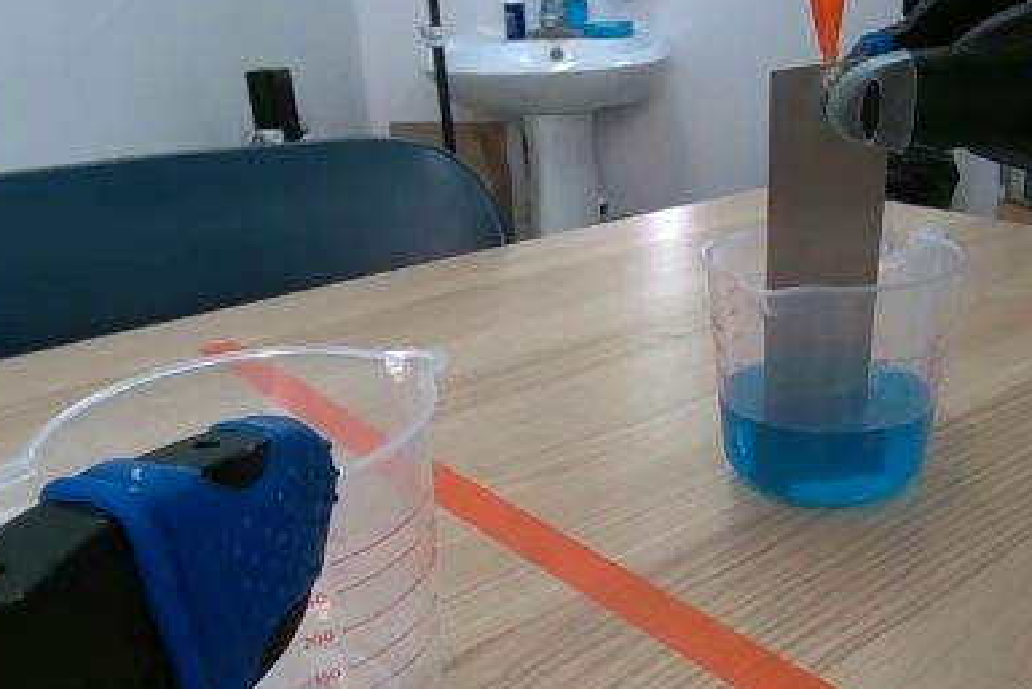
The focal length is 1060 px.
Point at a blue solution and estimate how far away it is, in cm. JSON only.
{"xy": [859, 457], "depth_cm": 37.0}
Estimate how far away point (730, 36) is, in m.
2.448
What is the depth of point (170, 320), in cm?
65.7
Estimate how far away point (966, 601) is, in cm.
32.7
